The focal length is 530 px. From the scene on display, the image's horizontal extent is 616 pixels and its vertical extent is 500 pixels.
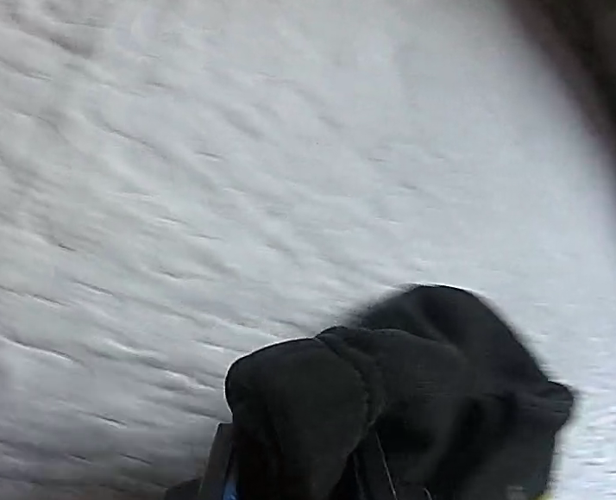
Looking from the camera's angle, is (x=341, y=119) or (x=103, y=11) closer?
(x=103, y=11)

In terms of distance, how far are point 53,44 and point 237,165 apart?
0.079m

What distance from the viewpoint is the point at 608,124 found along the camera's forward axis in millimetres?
501

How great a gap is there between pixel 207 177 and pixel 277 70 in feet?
0.197

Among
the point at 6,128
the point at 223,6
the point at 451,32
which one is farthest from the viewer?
the point at 451,32

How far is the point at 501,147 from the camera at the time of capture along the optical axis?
0.330 metres

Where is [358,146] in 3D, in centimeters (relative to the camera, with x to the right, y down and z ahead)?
(2.3, -4.7, 23.6)

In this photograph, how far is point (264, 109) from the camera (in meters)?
0.204

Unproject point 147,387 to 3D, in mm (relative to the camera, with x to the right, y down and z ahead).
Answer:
(-50, 42, 158)

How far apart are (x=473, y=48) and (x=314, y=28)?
0.143 m

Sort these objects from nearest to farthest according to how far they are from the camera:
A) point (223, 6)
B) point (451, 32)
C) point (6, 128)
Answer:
point (6, 128) → point (223, 6) → point (451, 32)

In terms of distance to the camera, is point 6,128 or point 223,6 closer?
point 6,128

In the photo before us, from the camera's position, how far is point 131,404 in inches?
6.04

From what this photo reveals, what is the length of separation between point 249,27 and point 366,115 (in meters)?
0.070

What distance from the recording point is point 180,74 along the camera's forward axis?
18.0 centimetres

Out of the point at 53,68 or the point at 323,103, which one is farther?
the point at 323,103

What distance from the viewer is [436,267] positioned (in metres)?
0.265

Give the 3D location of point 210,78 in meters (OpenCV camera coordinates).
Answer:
(-0.036, -0.064, 0.188)

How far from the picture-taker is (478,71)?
31.8 centimetres

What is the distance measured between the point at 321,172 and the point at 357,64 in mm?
63

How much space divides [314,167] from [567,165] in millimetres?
291

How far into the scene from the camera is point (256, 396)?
0.114 m

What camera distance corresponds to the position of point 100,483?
5.68 inches
